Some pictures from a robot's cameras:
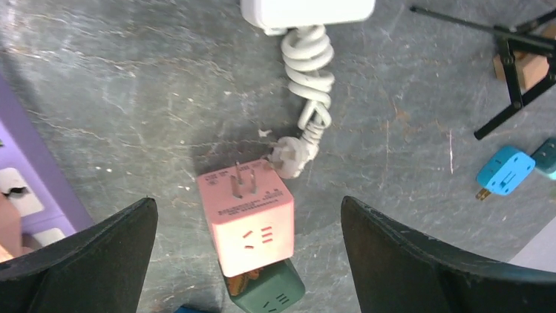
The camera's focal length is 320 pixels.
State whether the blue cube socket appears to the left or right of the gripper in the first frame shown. right
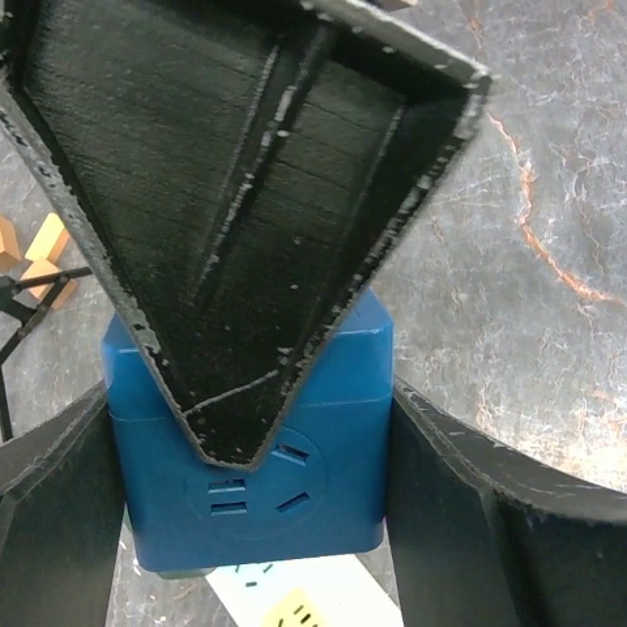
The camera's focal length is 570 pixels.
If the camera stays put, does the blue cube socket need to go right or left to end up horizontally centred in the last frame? right
